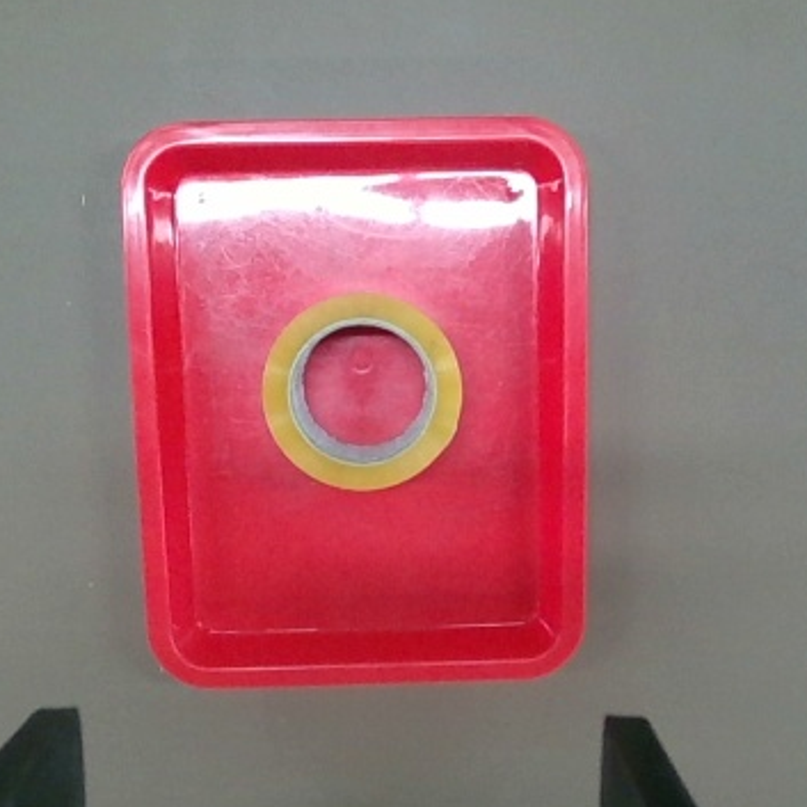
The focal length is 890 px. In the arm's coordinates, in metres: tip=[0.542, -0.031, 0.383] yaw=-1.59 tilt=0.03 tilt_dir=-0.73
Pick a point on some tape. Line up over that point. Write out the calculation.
Tape: at (339, 462)
Going straight down, the gripper lands at: (373, 464)
Offset right in the picture ~ -0.019 m
Offset up in the picture ~ 0.001 m
Picture right, in the arm's axes = (cos(yaw), sin(yaw)) = (cos(-1.59), sin(-1.59)) = (-0.019, -1.000)
Picture up, in the arm's axes = (-sin(yaw), cos(yaw)) = (1.000, -0.019)
Move = offset right * picture right + offset up * picture up = -0.019 * (-0.019, -1.000) + 0.001 * (1.000, -0.019) = (0.001, 0.019) m
New position = tip + move = (0.542, -0.031) + (0.001, 0.019) = (0.543, -0.012) m
Length of the move = sqrt(0.001**2 + 0.019**2) = 0.019 m
Lined up before moving (within 0.02 m)? 0.019 < 0.02, so yes
